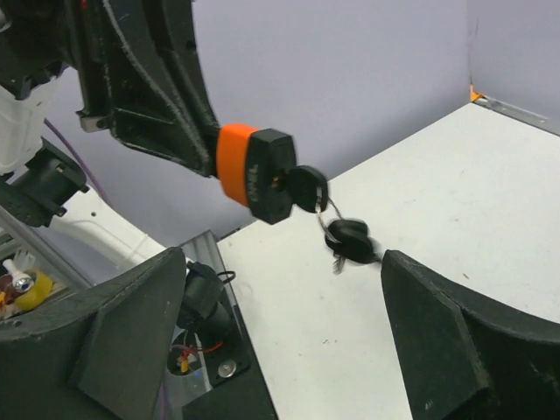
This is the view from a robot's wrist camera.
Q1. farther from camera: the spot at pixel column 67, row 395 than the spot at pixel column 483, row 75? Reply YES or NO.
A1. NO.

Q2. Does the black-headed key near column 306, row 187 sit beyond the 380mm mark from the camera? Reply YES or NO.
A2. NO.

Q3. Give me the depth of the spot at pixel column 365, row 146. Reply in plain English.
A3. From the viewpoint of this photo, the spot at pixel column 365, row 146 is 932mm away.

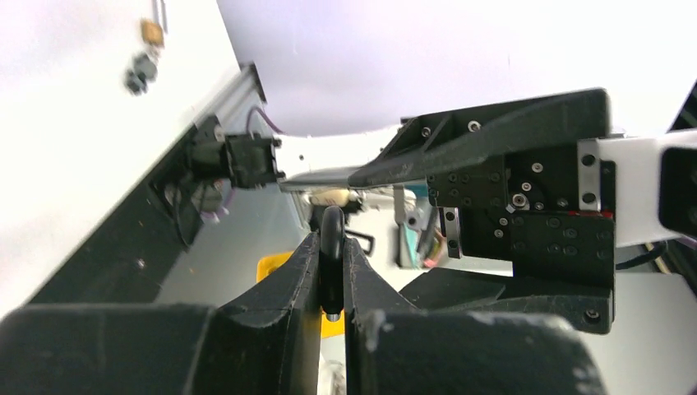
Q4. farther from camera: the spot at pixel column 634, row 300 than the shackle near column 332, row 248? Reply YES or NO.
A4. YES.

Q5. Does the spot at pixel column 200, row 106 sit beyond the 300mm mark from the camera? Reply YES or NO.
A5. YES.

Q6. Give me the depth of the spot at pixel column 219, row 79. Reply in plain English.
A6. From the viewpoint of this photo, the spot at pixel column 219, row 79 is 648mm away.

